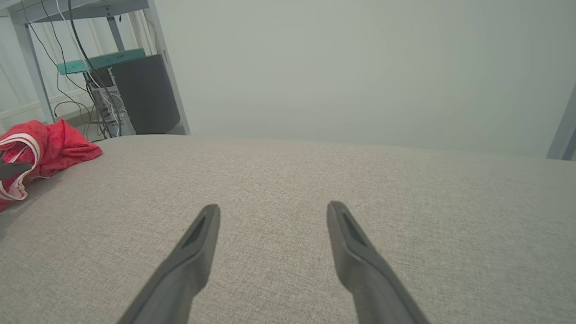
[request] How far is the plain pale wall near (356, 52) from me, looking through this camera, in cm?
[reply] 62.2 centimetres.
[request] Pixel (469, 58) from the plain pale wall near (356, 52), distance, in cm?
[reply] 21.7 centimetres.
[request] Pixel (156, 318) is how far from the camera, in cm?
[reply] 5.6 centimetres.
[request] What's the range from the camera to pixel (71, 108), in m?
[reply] 2.207 metres.
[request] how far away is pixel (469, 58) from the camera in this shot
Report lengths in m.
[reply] 0.553 metres.
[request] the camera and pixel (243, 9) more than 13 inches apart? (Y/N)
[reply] Y.
